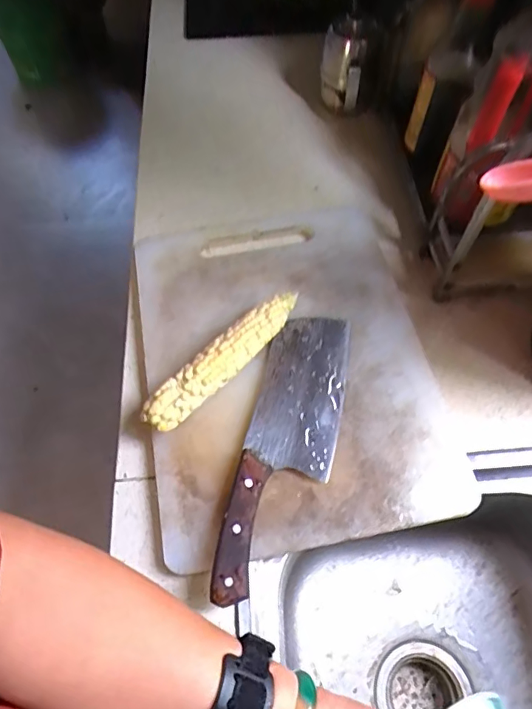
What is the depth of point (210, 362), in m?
0.478
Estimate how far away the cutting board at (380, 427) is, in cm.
52.2
